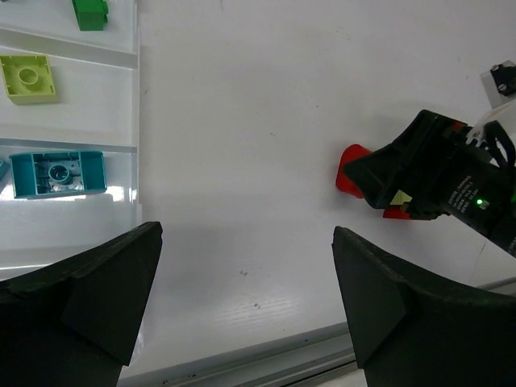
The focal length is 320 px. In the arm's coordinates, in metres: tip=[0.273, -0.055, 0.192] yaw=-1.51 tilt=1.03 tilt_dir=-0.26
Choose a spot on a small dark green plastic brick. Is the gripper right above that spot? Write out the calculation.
Small dark green plastic brick: pixel (92, 12)
Going straight down, the gripper lands at: (165, 223)
Error right in the picture ≈ -0.071 m
Error up in the picture ≈ 0.172 m
Picture right, in the arm's axes = (cos(yaw), sin(yaw)) = (cos(-1.51), sin(-1.51)) = (0.061, -0.998)
Picture up, in the arm's axes = (-sin(yaw), cos(yaw)) = (0.998, 0.061)
Move = error right × picture right + error up × picture up = -0.071 × (0.061, -0.998) + 0.172 × (0.998, 0.061) = (0.167, 0.081) m
Goal = tip + move = (0.273, -0.055) + (0.167, 0.081) = (0.440, 0.026) m
Length of the move = √(0.167² + 0.081²) = 0.186 m
Lined up (within 0.02 m)? 0.186 ≥ 0.02, so no
